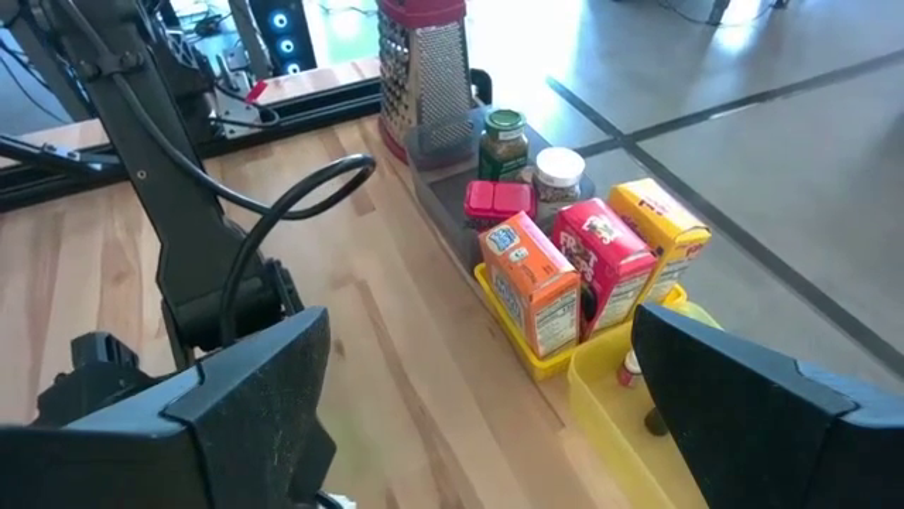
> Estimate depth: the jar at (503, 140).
48.1 centimetres
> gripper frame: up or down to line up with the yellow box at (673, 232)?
Down
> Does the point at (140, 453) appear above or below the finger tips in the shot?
Below
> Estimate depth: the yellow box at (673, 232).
33.8 centimetres
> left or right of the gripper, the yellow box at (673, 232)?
Right
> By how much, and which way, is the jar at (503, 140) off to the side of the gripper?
Right by 4.6 centimetres
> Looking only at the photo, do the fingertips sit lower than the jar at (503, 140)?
Yes
